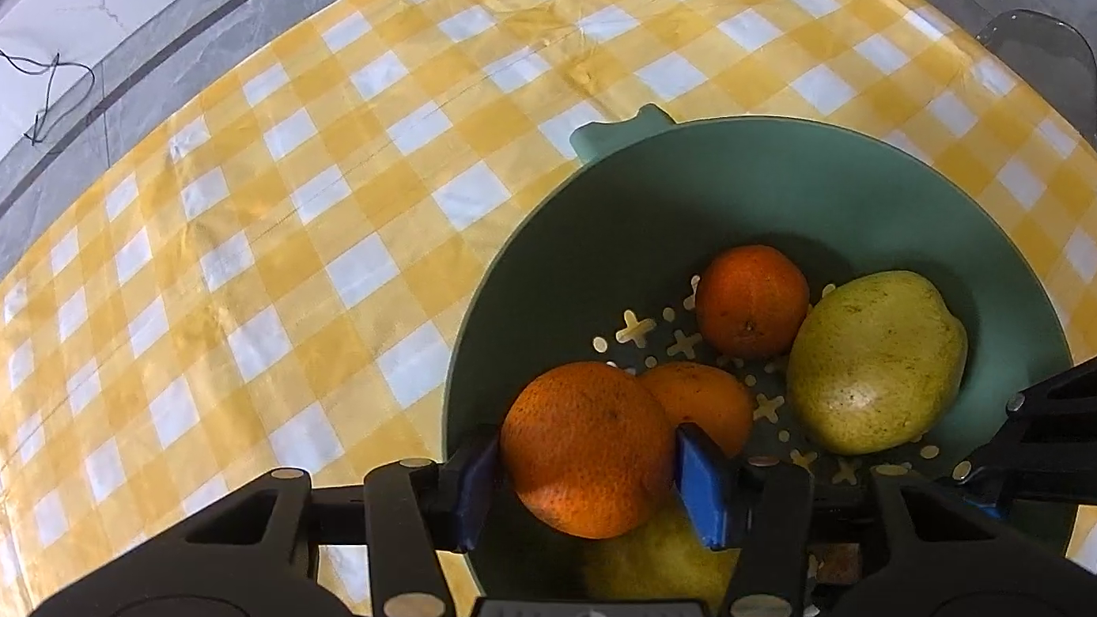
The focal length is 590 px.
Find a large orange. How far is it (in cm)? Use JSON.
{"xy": [588, 450], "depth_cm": 13.2}
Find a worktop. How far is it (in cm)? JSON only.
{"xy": [311, 213], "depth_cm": 27.8}
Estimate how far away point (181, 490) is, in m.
0.221
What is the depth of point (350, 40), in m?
0.329
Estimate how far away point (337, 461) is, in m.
0.226
